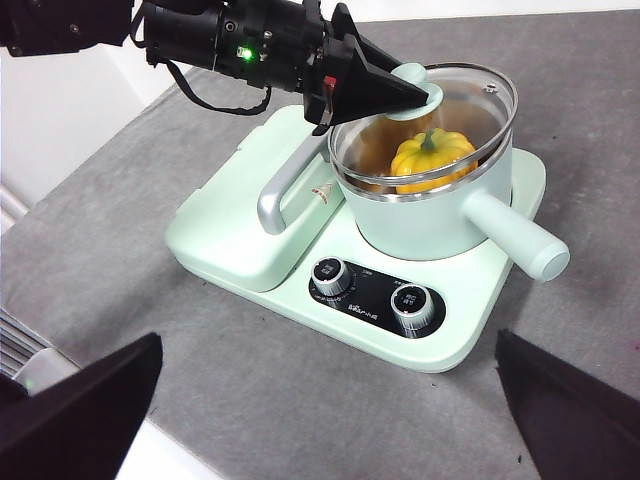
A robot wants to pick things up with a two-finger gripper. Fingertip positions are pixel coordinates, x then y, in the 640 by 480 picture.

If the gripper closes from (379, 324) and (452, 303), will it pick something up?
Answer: Yes

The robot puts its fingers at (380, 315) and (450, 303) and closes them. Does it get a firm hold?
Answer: Yes

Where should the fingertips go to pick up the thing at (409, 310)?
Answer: [[383, 319], [446, 301]]

